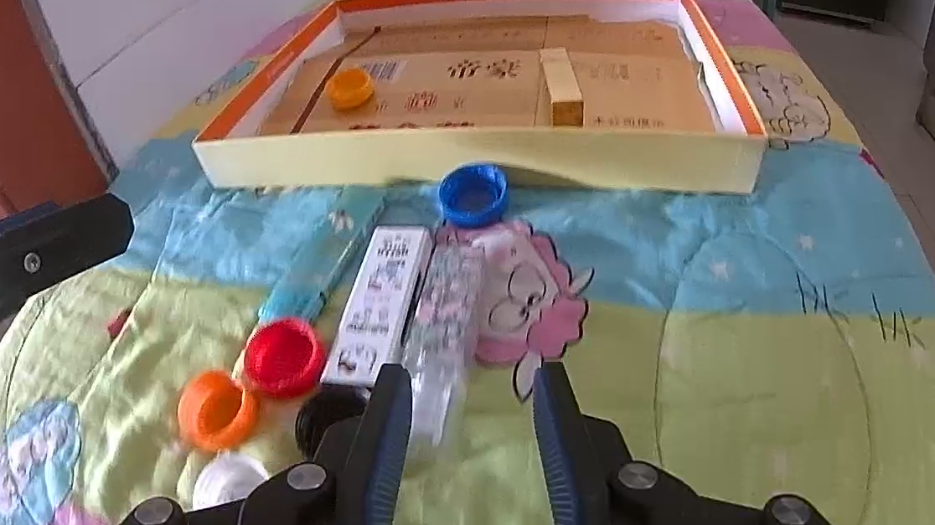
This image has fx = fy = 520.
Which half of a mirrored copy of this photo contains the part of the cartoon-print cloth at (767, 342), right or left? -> left
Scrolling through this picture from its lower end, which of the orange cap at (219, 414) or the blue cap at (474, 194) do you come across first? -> the orange cap
